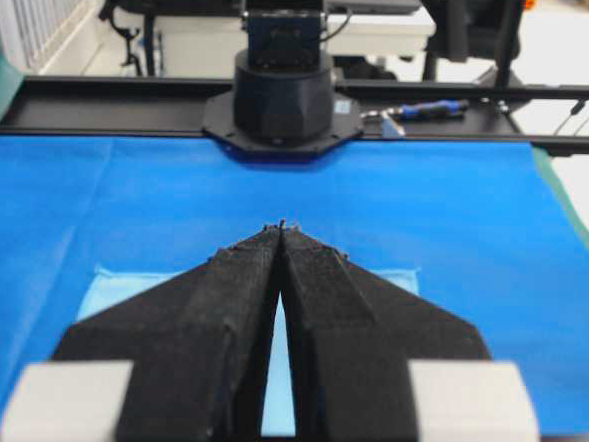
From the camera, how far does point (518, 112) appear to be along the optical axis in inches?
36.89

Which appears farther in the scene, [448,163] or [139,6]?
[139,6]

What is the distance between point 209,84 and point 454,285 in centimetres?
83.7

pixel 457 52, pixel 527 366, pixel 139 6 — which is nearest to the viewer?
pixel 527 366

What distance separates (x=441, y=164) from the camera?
0.770 m

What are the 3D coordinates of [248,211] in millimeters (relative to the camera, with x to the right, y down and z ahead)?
(-48, -10, 670)

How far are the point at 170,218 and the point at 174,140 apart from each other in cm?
19.2

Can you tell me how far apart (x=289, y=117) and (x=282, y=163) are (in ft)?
0.182

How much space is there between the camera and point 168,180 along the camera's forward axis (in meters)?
0.722

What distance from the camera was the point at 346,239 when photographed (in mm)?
629

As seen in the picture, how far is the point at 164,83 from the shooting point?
36.49 inches

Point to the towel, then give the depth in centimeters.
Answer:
(117, 287), 13.7 centimeters

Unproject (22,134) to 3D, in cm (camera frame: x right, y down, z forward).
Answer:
(-35.5, -11.3, 81.9)

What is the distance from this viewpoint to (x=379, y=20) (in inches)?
50.17

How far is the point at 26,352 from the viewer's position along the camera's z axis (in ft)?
0.320

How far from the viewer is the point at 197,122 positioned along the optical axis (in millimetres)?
850

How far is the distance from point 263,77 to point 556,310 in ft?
2.134

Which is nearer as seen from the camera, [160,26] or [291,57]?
[291,57]
